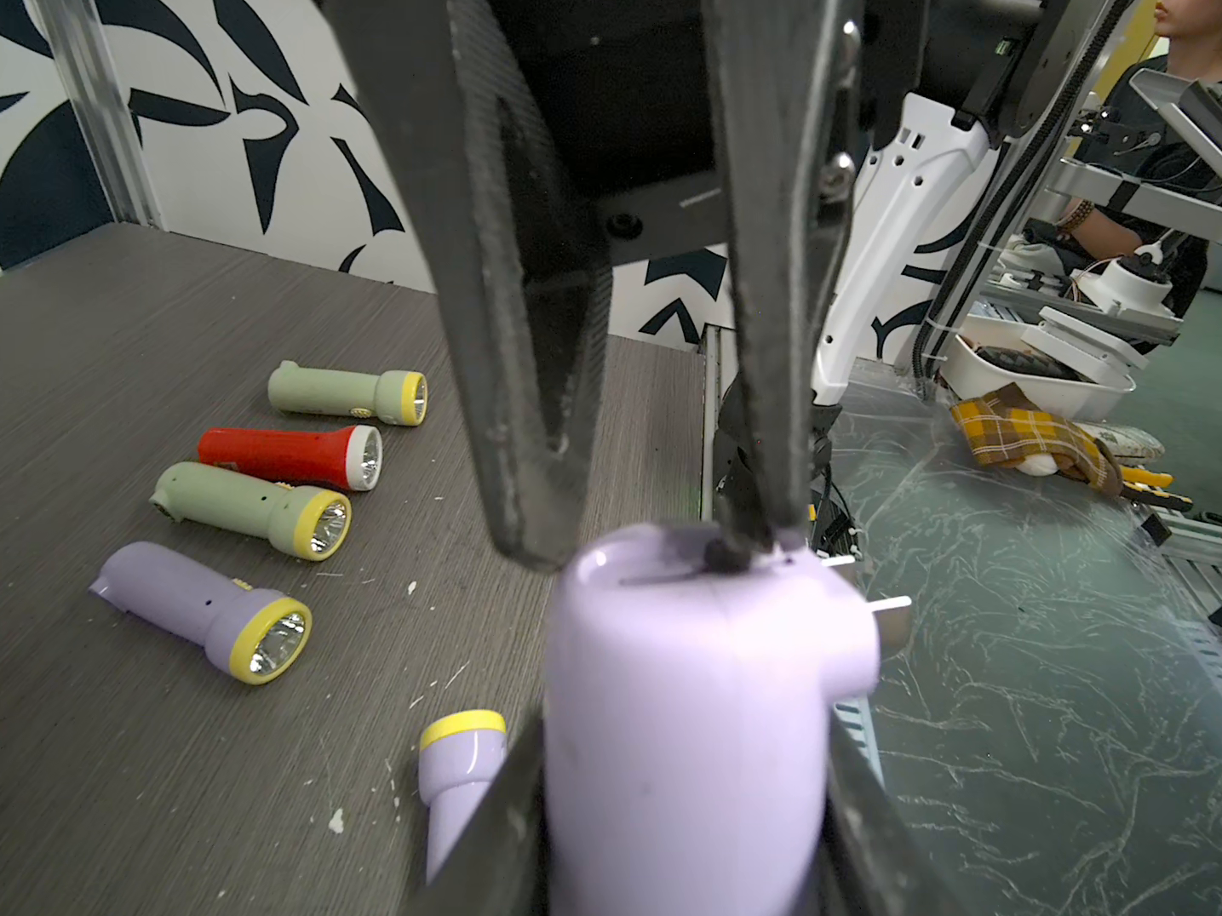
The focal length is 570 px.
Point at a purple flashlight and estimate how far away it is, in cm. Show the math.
Position in the image: (251, 626)
Edges: (114, 554), (296, 656)
Apparent size = sqrt((296 - 114)**2 + (656 - 554)**2) = 209 px
Actual size ~ 12.1 cm
Depth = focal length * actual size / apparent size = 570 * 12.1 / 209 = 33.0 cm
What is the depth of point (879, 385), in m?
0.775
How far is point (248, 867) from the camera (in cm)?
28.1
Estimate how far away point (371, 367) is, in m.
0.581
